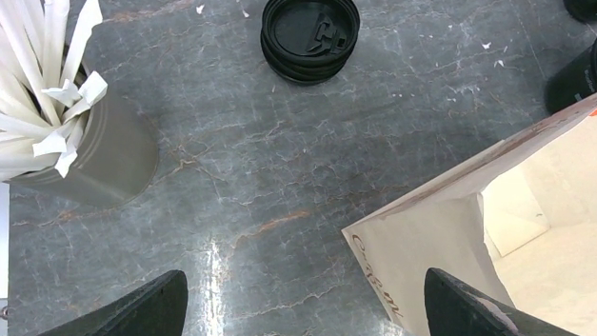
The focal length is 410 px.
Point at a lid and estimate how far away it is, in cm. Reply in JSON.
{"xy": [309, 31], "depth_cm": 39.8}
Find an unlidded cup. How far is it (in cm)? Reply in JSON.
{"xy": [113, 168], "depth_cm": 31.7}
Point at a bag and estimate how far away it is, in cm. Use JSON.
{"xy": [562, 222], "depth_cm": 42.3}
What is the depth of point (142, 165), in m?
0.371
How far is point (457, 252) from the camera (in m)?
0.194
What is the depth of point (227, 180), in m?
0.420
